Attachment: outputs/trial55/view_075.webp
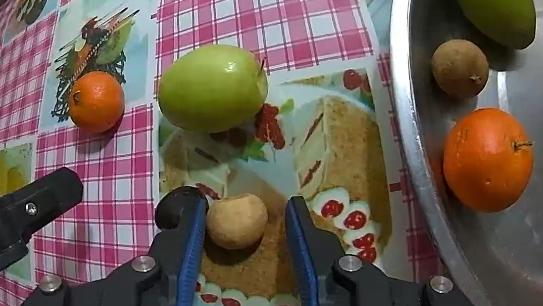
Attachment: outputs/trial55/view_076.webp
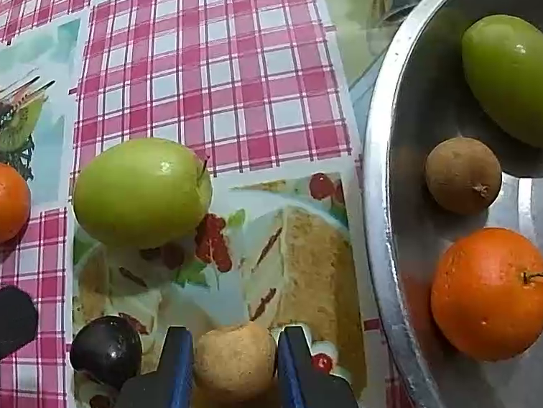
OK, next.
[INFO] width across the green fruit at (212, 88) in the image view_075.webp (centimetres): 5
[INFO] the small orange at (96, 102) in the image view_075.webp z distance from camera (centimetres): 16
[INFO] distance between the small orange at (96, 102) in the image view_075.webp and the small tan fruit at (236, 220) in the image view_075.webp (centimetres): 10
